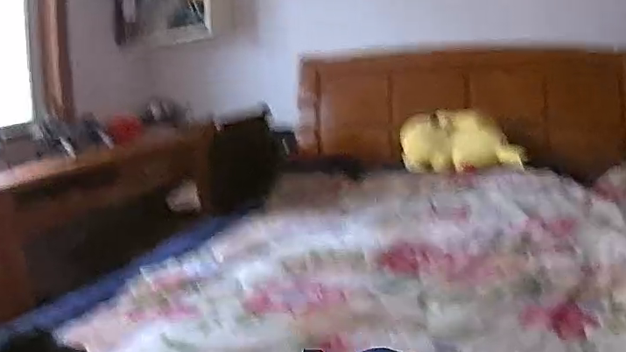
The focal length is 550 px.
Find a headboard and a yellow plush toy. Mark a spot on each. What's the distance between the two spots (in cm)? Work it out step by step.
Headboard: at (578, 109), depth ≈ 201.4 cm
Yellow plush toy: at (437, 142), depth ≈ 195.8 cm
Difference in the image plane ≈ 61.3 cm
Depth difference = 201.4 − 195.8 = 5.6 cm
Straight-line distance = √(difference in the image plane² + depth difference²) = √(61.3² + 5.6²) = 61.6 cm
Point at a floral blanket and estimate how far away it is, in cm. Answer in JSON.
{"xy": [593, 351], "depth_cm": 72.7}
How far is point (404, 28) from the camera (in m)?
2.128
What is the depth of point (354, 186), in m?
1.855
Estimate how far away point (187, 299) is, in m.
0.995
